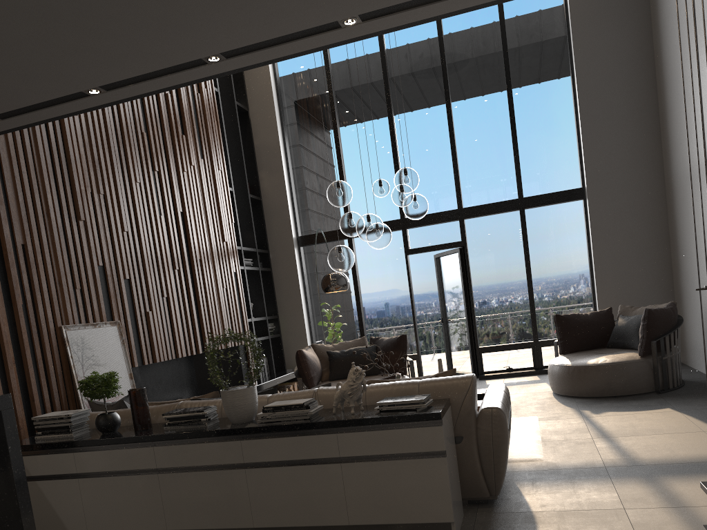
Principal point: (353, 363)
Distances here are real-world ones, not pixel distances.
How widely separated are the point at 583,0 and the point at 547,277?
360 cm

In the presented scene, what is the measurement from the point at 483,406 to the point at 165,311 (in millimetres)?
3975

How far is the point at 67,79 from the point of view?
3127 mm

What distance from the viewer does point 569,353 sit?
7.28m

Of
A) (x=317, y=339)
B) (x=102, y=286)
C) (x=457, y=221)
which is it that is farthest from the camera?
(x=317, y=339)

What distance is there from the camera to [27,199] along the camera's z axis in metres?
4.66

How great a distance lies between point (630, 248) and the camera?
811cm

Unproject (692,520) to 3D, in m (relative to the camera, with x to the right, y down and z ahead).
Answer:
(1.71, 0.79, 3.05)

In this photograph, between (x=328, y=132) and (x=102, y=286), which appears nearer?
(x=102, y=286)

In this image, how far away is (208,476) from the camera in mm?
3509

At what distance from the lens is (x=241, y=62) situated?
3.20 metres

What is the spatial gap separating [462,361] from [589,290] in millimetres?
2130

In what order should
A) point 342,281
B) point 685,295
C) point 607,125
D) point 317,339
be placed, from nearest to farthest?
point 342,281 → point 685,295 → point 607,125 → point 317,339

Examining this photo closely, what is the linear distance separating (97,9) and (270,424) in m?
2.11

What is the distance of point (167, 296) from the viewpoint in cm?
639

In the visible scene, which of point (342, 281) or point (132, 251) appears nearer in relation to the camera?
point (132, 251)

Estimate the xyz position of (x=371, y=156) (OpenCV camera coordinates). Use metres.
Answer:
(0.28, -3.14, 9.15)

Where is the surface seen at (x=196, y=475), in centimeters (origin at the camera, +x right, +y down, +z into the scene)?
(-92, 66, 353)

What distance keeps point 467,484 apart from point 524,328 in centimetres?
572

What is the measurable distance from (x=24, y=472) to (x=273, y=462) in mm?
1503

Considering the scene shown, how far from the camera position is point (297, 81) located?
932 centimetres

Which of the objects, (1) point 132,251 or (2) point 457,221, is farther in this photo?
(2) point 457,221

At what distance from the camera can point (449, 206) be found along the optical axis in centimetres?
894
